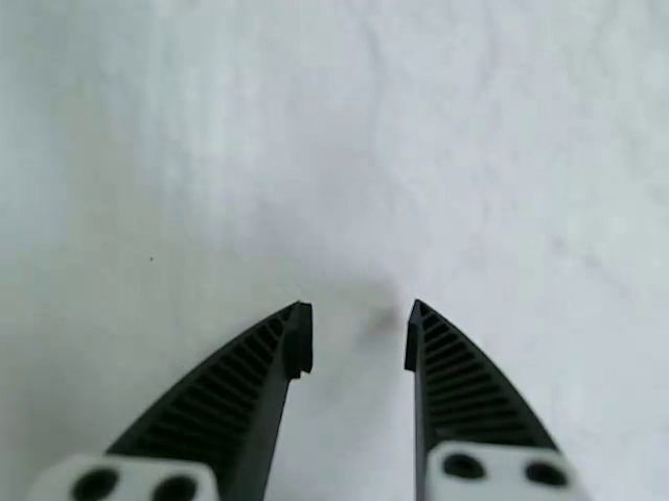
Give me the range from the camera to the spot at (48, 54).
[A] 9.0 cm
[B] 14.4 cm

[B] 14.4 cm

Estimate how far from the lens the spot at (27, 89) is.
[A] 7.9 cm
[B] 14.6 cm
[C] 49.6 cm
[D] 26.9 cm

[B] 14.6 cm

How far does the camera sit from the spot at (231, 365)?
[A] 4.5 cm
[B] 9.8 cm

[B] 9.8 cm

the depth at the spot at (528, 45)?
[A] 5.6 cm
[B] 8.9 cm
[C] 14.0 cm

[C] 14.0 cm

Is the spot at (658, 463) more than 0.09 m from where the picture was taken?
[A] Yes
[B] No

[A] Yes

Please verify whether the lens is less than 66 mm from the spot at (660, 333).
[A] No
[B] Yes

[A] No

